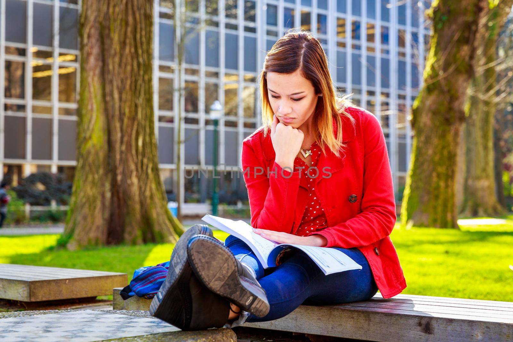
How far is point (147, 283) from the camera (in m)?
3.264
